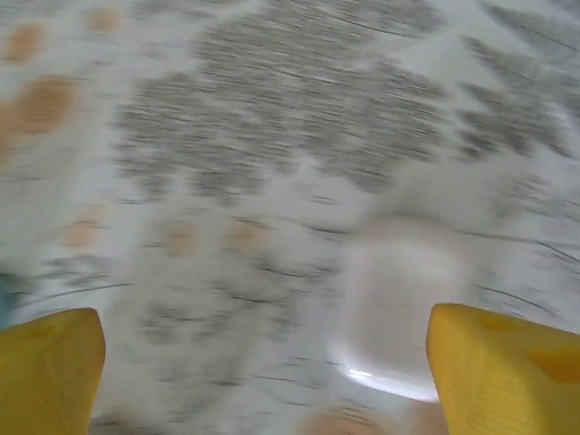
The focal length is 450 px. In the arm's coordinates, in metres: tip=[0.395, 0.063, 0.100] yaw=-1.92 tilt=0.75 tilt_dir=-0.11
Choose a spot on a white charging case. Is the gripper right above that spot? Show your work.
White charging case: at (410, 264)
Going straight down, the gripper lands at: (310, 312)
Error right in the image ≈ 0.037 m
Error up in the image ≈ 0.016 m
Image right, in the arm's axes = (cos(yaw), sin(yaw)) = (cos(-1.92), sin(-1.92)) = (-0.342, -0.940)
Image up, in the arm's axes = (-sin(yaw), cos(yaw)) = (0.940, -0.342)
Move = error right · image right + error up · image up = 0.037 · (-0.342, -0.940) + 0.016 · (0.940, -0.342) = (0.002, -0.040) m
Target = tip + move = (0.395, 0.063) + (0.002, -0.040) = (0.397, 0.023) m
Length of the move = √(0.002² + (-0.040)²) = 0.040 m
Lined up (within 0.02 m)? 0.040 ≥ 0.02, so no
